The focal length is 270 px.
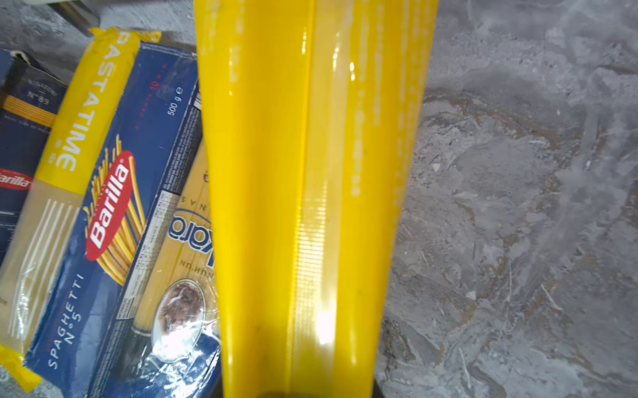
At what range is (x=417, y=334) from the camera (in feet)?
0.64

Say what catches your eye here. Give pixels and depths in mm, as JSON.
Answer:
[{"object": "bag", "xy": [309, 175], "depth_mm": 63}]

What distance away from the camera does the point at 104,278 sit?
18.3 cm

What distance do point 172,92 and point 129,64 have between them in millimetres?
66

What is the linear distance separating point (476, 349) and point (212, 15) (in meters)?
0.22

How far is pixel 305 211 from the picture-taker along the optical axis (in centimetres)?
6.3

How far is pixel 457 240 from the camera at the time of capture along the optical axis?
20.2 centimetres

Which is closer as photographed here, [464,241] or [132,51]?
[464,241]

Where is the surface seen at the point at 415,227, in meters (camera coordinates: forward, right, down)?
(0.206, 0.068, 0.019)

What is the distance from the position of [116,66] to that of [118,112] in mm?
45

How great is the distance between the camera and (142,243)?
194 mm

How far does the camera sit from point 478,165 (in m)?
0.21

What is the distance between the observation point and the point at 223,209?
6.0 centimetres

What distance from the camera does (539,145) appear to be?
0.21m

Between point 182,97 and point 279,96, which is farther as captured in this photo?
point 182,97

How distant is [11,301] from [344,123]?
0.31 meters

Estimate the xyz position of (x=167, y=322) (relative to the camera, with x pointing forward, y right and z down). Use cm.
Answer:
(18.5, -11.1, 8.5)
